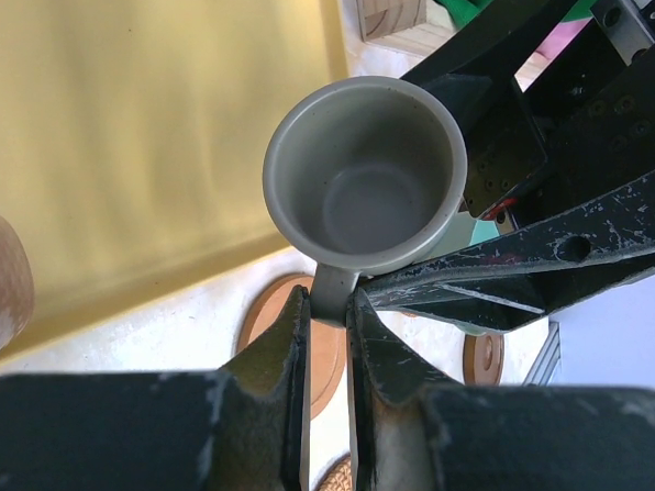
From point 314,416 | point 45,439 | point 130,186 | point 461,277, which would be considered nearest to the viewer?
point 45,439

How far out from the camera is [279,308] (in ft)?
0.79

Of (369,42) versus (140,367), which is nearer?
(140,367)

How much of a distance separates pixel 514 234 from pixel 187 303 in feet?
0.47

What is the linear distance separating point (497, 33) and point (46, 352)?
7.74 inches

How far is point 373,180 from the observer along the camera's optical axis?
17.3cm

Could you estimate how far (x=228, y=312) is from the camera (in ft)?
0.72

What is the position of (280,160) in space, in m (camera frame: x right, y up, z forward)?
(-0.016, 0.029, 0.149)

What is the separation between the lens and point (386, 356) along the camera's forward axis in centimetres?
8.8

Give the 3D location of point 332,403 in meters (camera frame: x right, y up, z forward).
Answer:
(0.003, -0.106, 0.288)

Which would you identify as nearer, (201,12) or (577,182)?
(577,182)

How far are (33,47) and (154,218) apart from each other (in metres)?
0.07

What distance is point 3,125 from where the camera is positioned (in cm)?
14.2

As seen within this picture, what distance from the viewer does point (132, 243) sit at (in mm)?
177

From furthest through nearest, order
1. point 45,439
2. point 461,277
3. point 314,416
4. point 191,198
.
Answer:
point 314,416, point 191,198, point 461,277, point 45,439

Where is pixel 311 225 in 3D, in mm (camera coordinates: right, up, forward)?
(-6, 8, 164)

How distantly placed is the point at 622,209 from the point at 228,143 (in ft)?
0.56

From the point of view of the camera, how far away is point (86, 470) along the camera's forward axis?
30 millimetres

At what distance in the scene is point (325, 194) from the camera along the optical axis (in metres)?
0.17

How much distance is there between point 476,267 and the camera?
0.14 m

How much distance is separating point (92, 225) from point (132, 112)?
5.0cm

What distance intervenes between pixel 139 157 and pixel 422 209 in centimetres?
11.8

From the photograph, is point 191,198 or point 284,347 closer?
point 284,347
